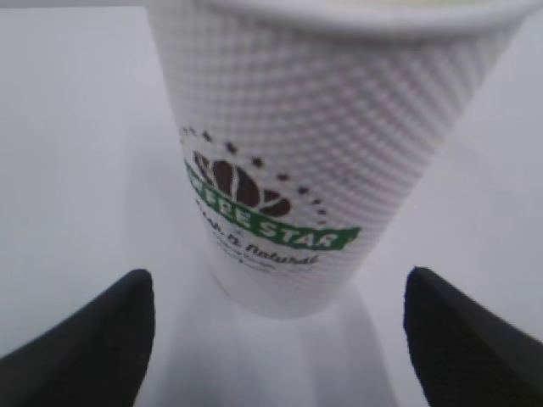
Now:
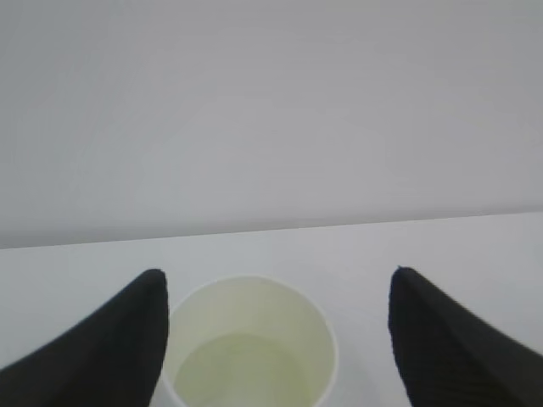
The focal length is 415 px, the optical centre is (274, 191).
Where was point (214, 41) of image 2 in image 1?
out of view
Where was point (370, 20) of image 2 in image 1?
out of view
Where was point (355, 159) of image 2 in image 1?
out of view
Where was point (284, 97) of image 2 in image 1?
out of view
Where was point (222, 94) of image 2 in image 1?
out of view
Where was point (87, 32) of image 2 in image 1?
out of view
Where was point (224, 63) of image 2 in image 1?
out of view
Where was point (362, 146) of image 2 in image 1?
out of view
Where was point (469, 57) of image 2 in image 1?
out of view
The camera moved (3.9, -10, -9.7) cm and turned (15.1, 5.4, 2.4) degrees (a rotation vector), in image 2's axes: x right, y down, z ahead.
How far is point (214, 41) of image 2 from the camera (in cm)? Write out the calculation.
In image 1: out of view, so can't triangulate
Depth by eye ≈ 38.3 cm
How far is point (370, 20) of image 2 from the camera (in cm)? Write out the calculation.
In image 1: out of view, so can't triangulate
Depth by eye ≈ 40.9 cm
